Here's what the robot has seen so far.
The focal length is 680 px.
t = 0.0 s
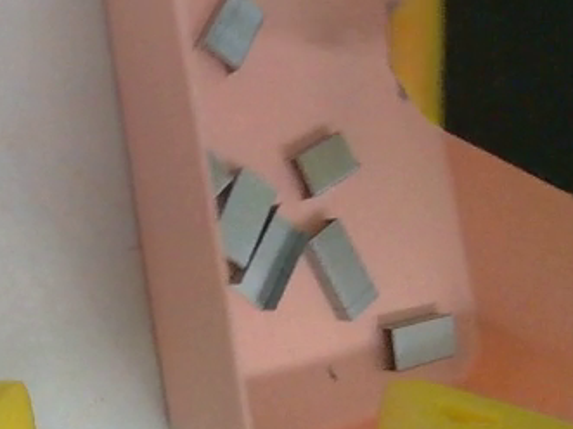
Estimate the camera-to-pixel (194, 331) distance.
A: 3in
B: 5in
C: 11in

B: 5in

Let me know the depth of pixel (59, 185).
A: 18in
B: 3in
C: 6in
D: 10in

C: 6in

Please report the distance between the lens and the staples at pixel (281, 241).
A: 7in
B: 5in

A: 7in

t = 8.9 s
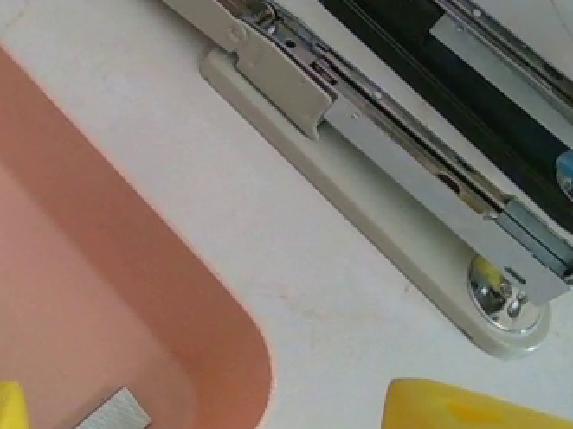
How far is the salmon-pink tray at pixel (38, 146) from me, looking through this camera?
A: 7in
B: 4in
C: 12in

A: 7in

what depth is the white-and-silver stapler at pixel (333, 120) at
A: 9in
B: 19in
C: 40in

A: 9in

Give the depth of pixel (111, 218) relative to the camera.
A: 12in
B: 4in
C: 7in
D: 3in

C: 7in

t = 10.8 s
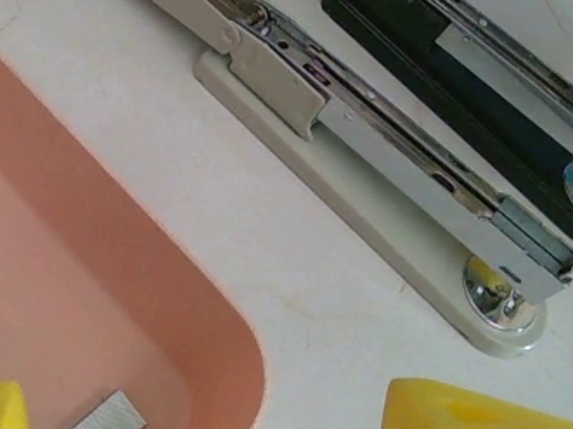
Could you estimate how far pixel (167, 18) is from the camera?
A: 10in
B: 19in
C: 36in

A: 10in

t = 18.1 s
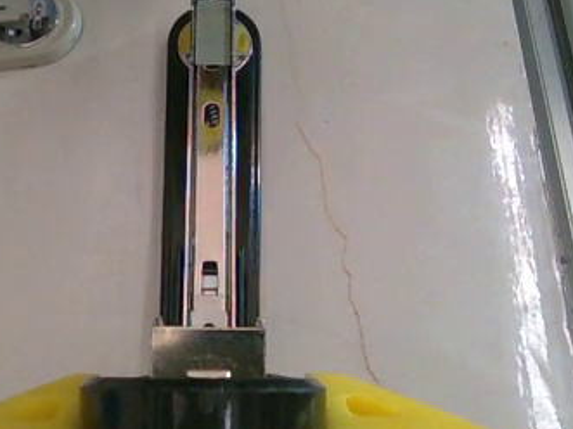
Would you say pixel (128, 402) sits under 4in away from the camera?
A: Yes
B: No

A: Yes

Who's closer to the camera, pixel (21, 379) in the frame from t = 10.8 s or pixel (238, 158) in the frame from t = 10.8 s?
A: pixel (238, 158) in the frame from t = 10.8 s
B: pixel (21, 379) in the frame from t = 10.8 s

B: pixel (21, 379) in the frame from t = 10.8 s

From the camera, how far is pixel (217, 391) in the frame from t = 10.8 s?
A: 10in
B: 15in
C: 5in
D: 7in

D: 7in

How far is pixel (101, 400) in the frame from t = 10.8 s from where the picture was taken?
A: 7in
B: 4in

A: 7in

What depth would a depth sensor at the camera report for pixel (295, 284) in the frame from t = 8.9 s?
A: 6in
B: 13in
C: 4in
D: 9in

D: 9in

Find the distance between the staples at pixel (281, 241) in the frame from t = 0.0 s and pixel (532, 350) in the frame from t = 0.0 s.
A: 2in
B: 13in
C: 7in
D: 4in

D: 4in

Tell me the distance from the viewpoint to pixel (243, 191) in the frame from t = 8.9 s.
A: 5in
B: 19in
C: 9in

C: 9in

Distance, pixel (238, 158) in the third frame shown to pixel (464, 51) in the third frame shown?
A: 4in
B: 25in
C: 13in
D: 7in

A: 4in

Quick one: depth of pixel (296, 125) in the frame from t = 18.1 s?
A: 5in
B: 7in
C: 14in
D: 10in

D: 10in

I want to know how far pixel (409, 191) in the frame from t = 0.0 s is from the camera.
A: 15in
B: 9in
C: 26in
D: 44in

B: 9in

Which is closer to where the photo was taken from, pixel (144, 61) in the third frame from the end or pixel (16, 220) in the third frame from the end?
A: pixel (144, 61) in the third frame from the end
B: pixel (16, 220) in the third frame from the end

B: pixel (16, 220) in the third frame from the end

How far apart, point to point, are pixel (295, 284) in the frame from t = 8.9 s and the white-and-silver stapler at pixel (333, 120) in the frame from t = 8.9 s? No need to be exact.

2in

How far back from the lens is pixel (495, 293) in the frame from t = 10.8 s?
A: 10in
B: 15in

A: 10in

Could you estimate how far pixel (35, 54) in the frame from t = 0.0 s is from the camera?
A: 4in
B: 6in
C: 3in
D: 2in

B: 6in

